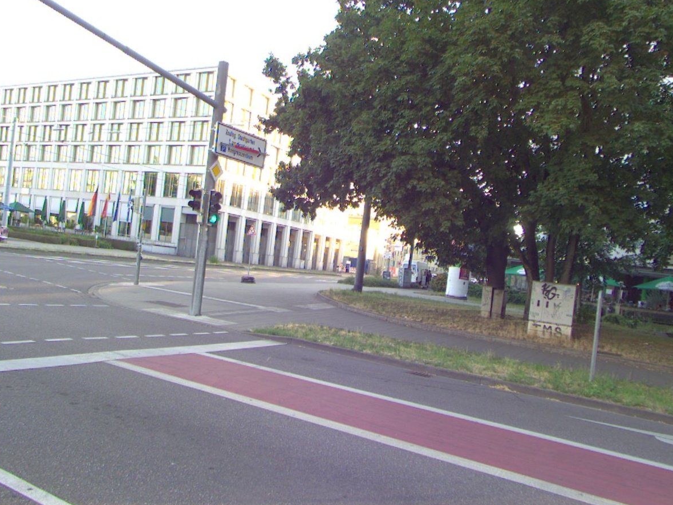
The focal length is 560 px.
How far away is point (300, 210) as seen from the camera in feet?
61.7

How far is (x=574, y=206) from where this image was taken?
12.9 m

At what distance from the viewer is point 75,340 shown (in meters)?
8.63

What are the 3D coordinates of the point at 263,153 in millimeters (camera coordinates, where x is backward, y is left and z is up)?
(-15564, 2028, 2646)

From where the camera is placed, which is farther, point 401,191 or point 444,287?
point 444,287

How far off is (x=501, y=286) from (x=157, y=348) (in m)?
15.7

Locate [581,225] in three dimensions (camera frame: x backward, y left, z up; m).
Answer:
(-12.89, -5.38, 0.56)

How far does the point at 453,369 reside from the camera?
10538mm

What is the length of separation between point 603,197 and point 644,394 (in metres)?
4.84

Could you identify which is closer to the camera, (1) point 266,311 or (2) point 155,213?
(1) point 266,311

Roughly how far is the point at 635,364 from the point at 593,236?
3.74m

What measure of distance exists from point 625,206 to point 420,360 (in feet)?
20.4

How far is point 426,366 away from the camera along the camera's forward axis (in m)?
10.6

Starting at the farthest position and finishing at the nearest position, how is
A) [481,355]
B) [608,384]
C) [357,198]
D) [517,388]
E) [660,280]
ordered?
[660,280] → [357,198] → [481,355] → [608,384] → [517,388]

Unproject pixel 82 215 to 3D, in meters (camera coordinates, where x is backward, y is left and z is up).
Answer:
(-73.57, 34.13, 4.81)

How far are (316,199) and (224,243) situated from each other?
5483 centimetres

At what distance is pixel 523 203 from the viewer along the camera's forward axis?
16.1 metres

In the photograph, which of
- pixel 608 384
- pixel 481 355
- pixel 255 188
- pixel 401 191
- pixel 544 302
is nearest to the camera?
pixel 608 384

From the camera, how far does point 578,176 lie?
1251 cm

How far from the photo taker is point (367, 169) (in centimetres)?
1532

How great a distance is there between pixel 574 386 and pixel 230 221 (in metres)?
68.2

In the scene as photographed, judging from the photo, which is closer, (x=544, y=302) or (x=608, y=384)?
(x=608, y=384)

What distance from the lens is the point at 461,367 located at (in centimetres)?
1062
